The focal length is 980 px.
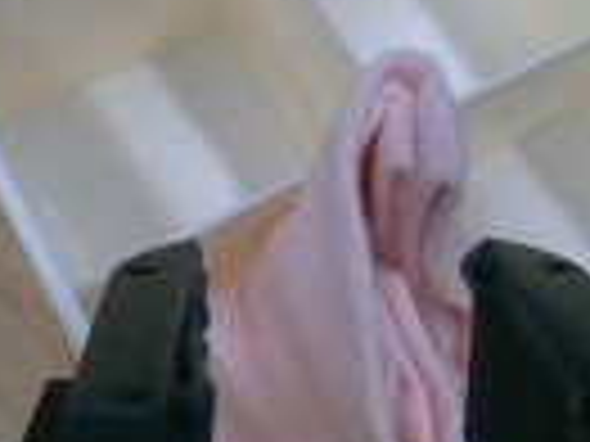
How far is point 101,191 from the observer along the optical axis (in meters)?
0.211

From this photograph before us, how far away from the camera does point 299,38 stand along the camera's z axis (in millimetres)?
195

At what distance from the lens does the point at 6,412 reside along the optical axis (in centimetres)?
19.4

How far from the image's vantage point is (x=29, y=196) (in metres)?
0.209

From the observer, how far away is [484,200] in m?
0.221

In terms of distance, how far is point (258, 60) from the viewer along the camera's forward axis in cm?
21.8

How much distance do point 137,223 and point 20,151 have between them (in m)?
0.030

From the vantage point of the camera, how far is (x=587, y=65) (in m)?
0.202

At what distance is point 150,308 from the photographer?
0.087m

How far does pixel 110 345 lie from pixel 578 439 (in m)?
0.038

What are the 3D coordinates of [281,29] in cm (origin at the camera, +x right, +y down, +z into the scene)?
(-0.3, -3.9, 20.0)

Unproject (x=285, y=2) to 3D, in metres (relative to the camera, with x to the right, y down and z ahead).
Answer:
(-0.002, -0.043, 0.193)

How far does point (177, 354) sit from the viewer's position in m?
0.080

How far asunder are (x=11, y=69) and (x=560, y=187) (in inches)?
4.84

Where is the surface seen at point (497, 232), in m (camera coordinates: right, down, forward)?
(0.045, 0.003, 0.219)

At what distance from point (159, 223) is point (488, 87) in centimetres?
7.5
